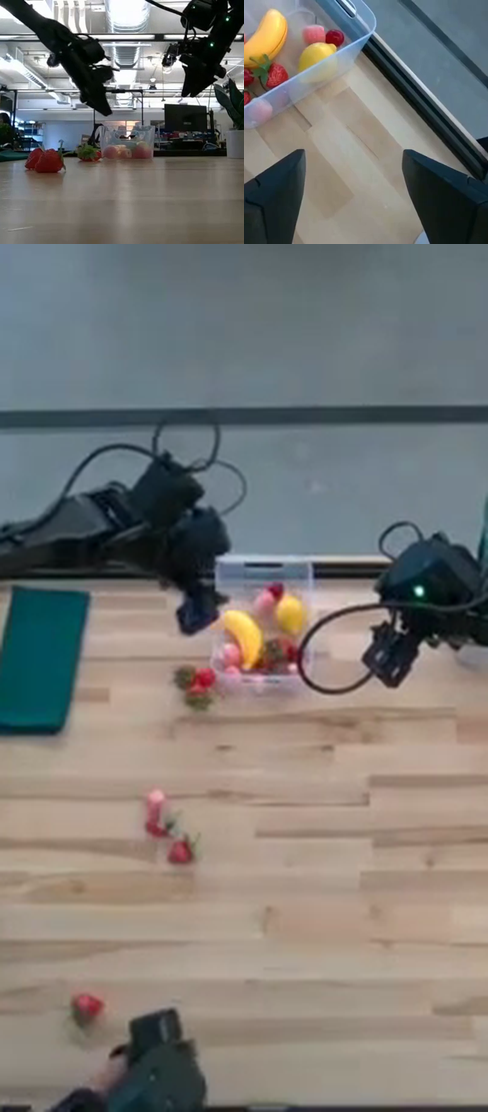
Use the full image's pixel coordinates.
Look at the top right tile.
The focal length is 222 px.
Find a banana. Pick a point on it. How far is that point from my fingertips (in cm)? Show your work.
Where the fingertips would meet: pixel (361, 159), depth ≈ 10.9 cm
Banana: pixel (262, 37), depth ≈ 26.4 cm
Ahead = object depth - fingertip depth = 26.4 - 10.9 = 15.5 cm
Right of the fingertips ≈ -10.4 cm
Down from the fingertips ≈ -12.1 cm
Distance = √(ahead² + right² + down²) = √(15.5² + (-10.4)² + (-12.1)²) = 22.2 cm
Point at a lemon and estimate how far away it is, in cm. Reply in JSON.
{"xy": [316, 55], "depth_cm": 26.1}
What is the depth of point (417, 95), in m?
0.301
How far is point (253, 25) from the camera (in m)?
0.302
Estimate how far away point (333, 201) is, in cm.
25.3
